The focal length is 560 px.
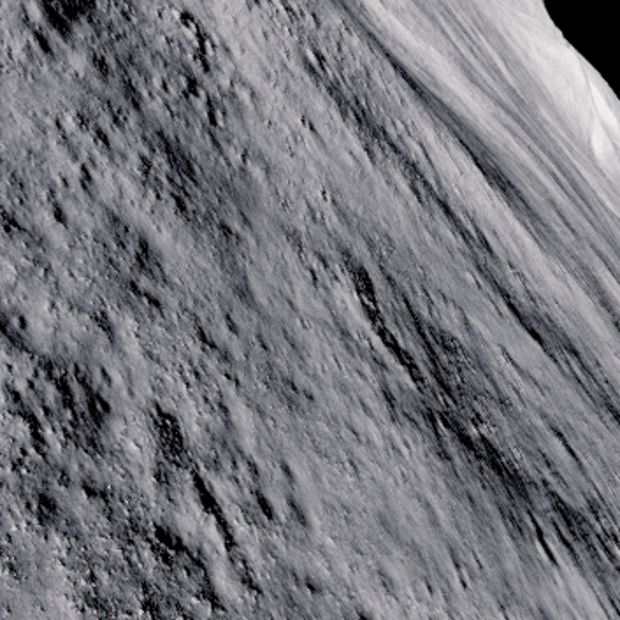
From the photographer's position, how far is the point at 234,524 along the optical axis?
898 cm

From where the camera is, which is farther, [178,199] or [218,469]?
[178,199]

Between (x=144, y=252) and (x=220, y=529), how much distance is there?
5695 mm

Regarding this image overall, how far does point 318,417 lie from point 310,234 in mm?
6960

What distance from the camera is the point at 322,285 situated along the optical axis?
1613cm

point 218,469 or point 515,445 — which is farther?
point 515,445

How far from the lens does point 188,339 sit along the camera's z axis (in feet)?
35.3

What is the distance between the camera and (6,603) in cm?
599

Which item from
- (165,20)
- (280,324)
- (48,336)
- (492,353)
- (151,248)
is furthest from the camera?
(492,353)

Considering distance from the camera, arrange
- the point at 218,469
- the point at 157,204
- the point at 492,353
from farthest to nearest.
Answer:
the point at 492,353 → the point at 157,204 → the point at 218,469

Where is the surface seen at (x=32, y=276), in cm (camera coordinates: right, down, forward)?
(-457, -55, 885)

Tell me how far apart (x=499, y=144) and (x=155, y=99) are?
68746 mm

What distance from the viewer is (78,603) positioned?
21.5ft

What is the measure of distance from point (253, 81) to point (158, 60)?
5302 millimetres

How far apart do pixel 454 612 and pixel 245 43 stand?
20819 mm

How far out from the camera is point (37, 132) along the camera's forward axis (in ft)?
35.9

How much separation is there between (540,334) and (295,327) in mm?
20726

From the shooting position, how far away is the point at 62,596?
6475 millimetres

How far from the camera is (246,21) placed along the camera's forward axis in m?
24.0

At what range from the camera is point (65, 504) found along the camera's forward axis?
7.16 meters

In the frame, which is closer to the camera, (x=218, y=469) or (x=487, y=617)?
(x=218, y=469)

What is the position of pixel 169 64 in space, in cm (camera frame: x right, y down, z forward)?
(-433, -752, 1674)

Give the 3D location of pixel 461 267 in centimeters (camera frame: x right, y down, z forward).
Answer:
(703, -202, 2731)
